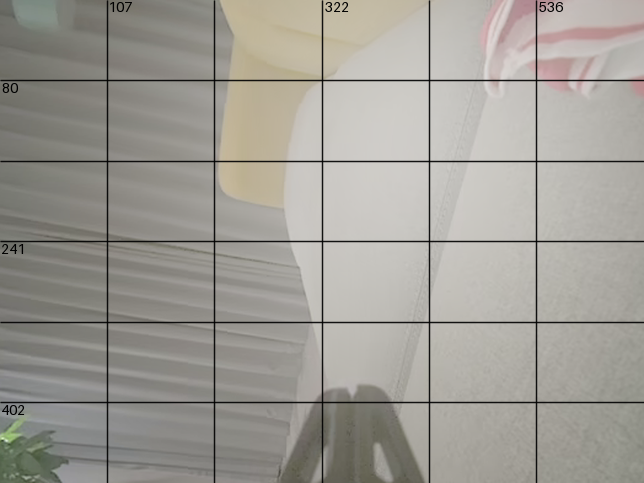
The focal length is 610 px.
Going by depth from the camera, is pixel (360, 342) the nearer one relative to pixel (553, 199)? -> no
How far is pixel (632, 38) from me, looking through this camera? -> 146 millimetres
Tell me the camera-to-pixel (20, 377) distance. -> 3826 millimetres
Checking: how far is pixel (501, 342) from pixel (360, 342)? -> 414 millimetres
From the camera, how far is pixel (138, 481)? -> 3796 millimetres
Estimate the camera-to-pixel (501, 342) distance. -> 261 millimetres
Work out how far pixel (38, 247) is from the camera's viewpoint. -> 3678 millimetres
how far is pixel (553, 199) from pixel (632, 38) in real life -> 110 millimetres
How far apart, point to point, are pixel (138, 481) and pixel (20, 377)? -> 993 millimetres
